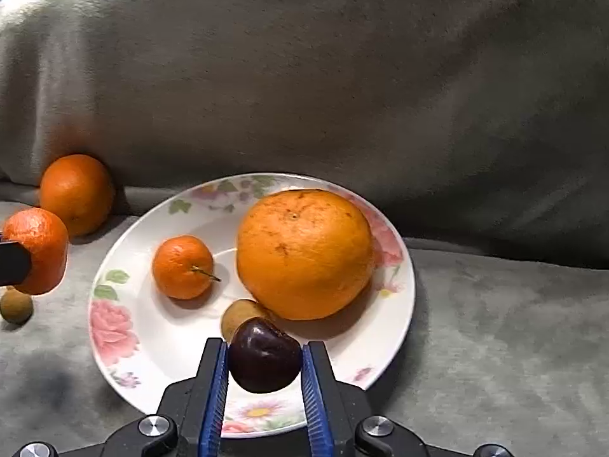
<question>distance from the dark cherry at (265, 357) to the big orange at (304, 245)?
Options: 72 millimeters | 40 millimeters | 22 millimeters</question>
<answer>72 millimeters</answer>
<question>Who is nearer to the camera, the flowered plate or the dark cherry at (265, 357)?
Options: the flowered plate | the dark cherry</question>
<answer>the dark cherry</answer>
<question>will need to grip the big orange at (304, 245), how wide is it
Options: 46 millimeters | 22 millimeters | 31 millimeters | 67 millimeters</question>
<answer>67 millimeters</answer>
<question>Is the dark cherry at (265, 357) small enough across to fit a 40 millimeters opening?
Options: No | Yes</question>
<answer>Yes</answer>
